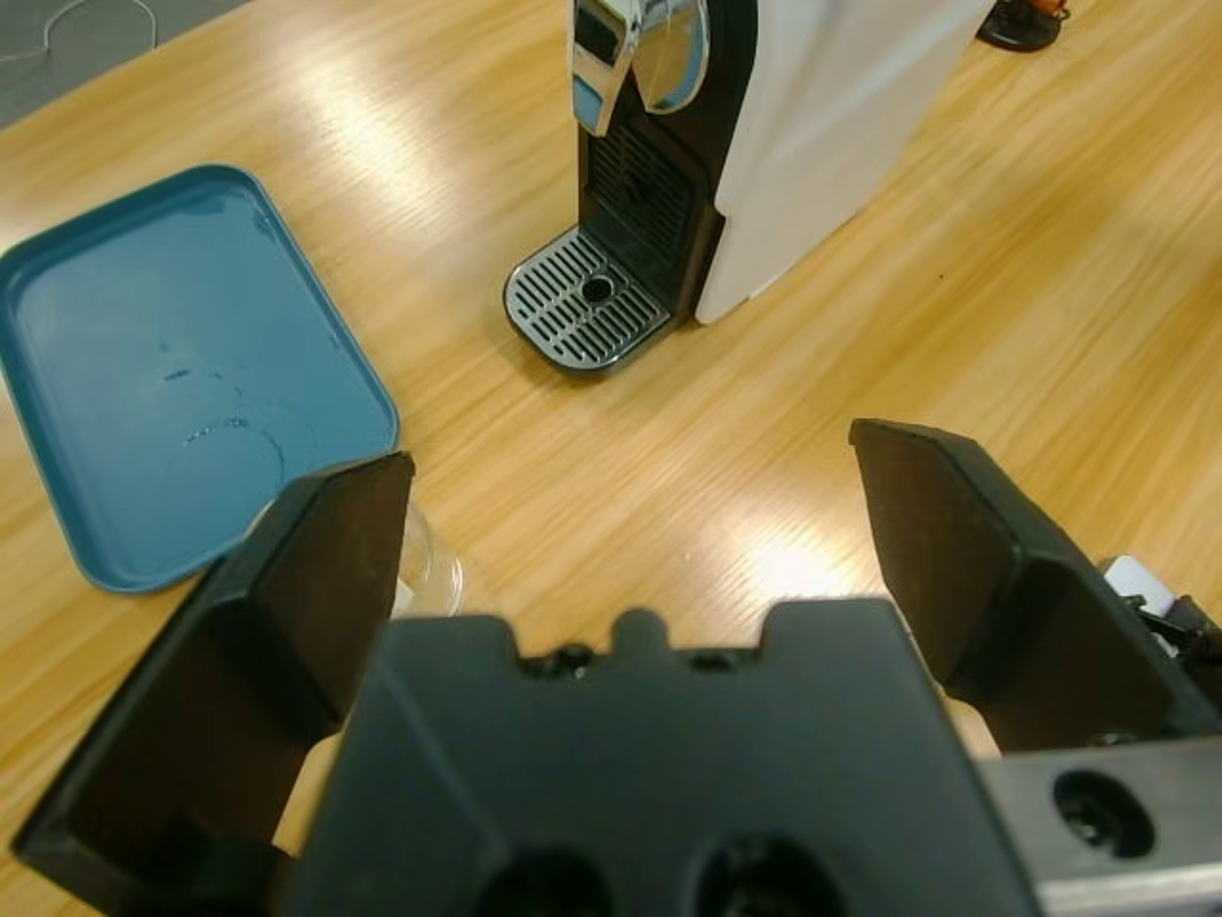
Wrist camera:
narrower than 50 mm, the drip tray at x=575, y=304? True or false?
Answer: false
From where this photo was taken, how far away is the white coffee machine at x=745, y=123? In millimetres, please. Reply in plain English.
Answer: The camera is 212 mm from the white coffee machine at x=745, y=123.
How far is the drip tray at x=575, y=304 from me, looking through this camera? In millimetres, please. Reply in plain English.
Answer: I'd say 329 mm.
